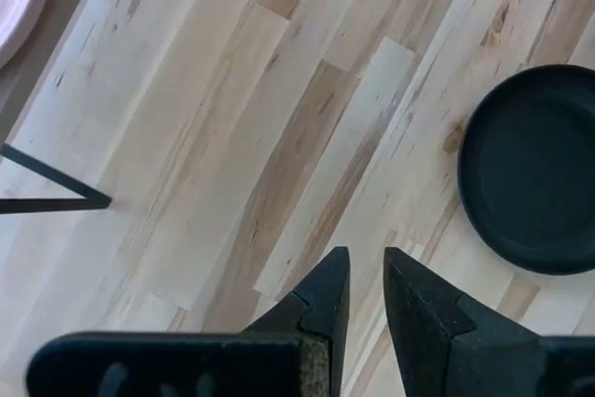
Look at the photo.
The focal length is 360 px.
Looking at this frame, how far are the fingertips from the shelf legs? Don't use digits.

thirty-five centimetres

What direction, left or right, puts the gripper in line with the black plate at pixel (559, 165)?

right

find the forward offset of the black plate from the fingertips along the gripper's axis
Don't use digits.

twenty-five centimetres

